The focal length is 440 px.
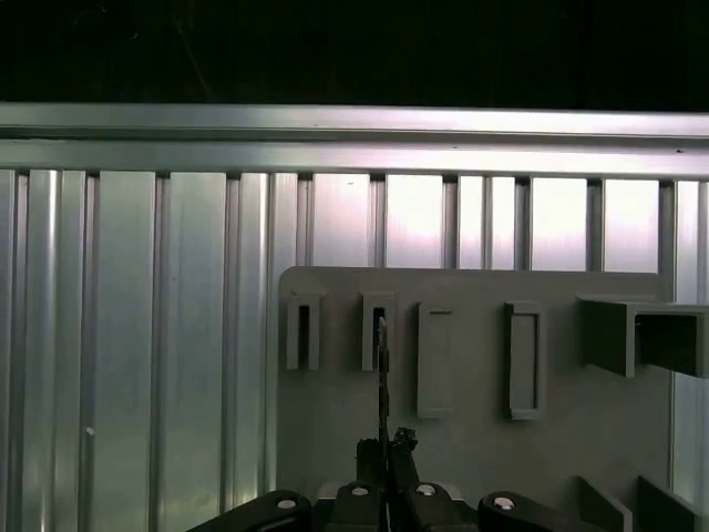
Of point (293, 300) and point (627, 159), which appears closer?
point (293, 300)

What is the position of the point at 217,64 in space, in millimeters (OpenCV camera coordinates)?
(-309, -472, 994)

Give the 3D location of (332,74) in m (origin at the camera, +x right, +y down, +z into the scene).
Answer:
(-0.046, -0.448, 0.994)

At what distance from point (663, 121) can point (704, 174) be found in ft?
0.122

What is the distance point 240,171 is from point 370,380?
0.134 meters

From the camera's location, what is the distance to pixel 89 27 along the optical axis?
1.003 meters

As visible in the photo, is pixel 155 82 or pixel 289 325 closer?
pixel 289 325

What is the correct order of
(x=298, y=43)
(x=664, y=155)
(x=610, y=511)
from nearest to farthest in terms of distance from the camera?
(x=610, y=511) → (x=664, y=155) → (x=298, y=43)

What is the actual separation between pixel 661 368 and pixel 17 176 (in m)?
0.370

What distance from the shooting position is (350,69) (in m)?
0.995

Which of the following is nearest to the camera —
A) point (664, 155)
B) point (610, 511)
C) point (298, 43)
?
point (610, 511)

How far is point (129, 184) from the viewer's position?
24.2 centimetres

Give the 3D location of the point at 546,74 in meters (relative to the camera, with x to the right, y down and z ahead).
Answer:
(0.446, -0.453, 1.001)

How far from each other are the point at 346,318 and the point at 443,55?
3.106 feet

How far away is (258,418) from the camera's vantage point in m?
0.240

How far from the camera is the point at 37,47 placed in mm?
1005

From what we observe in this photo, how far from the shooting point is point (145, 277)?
24.1 centimetres

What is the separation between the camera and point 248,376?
0.240 m

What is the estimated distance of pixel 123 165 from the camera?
0.793 ft

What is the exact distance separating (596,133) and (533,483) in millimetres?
193

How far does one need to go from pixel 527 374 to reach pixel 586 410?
43 millimetres

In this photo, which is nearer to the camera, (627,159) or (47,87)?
(627,159)

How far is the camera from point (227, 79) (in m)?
0.993
